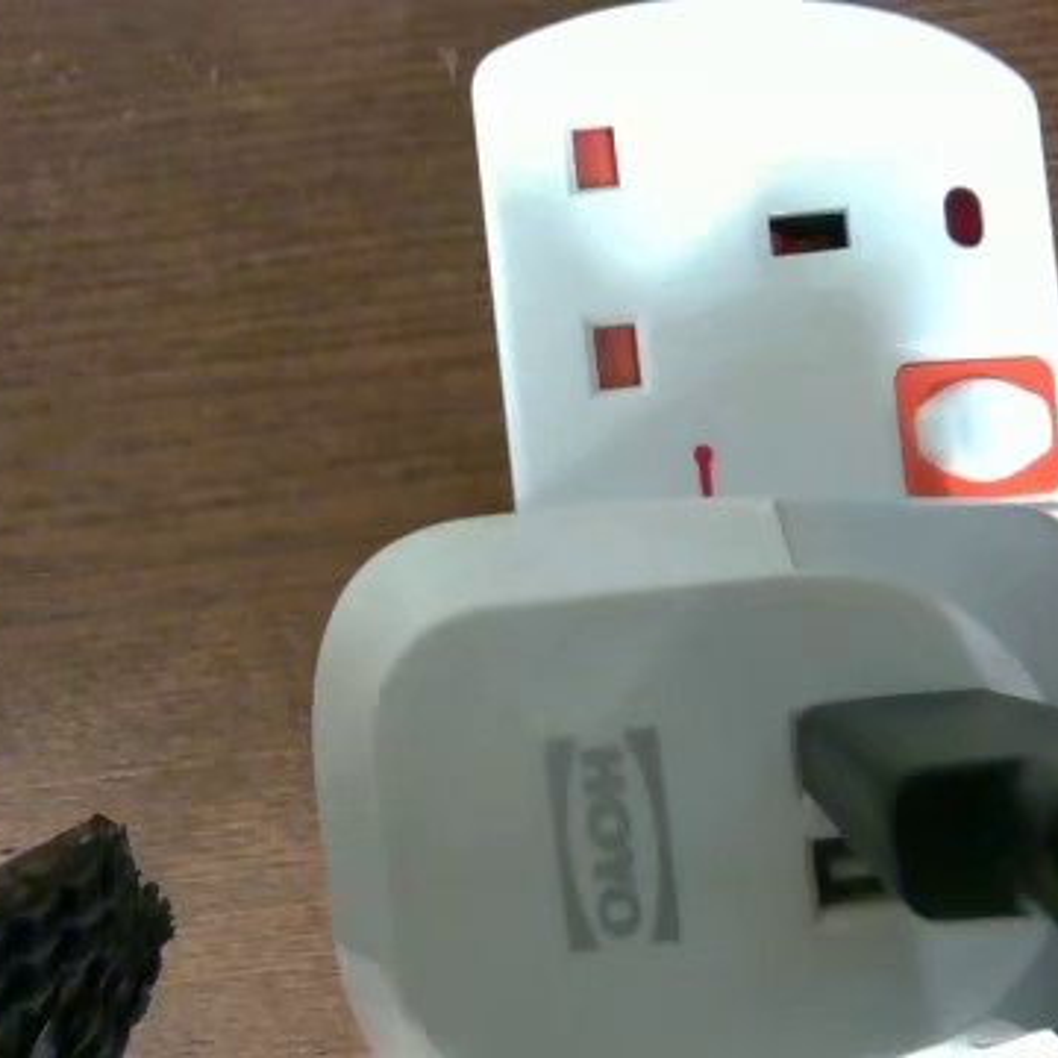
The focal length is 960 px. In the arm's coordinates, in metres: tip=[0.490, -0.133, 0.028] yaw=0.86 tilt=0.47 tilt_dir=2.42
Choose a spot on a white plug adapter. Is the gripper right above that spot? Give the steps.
White plug adapter: pixel (762, 163)
Going straight down, the gripper lands at: (603, 875)
Gap right in the image ≈ 0.019 m
Gap up in the image ≈ 0.078 m
Image right, in the arm's axes = (cos(yaw), sin(yaw)) = (cos(0.86), sin(0.86)) = (0.652, 0.758)
Image up, in the arm's axes = (-sin(yaw), cos(yaw)) = (-0.758, 0.652)
Move = gap right × image right + gap up × image up = 0.019 × (0.652, 0.758) + 0.078 × (-0.758, 0.652) = (-0.047, 0.065) m
Target = tip + move = (0.490, -0.133) + (-0.047, 0.065) = (0.443, -0.068) m
Distance to move = √((-0.047)² + 0.065²) = 0.080 m
Lined up (within 0.02 m)? 0.080 ≥ 0.02, so no
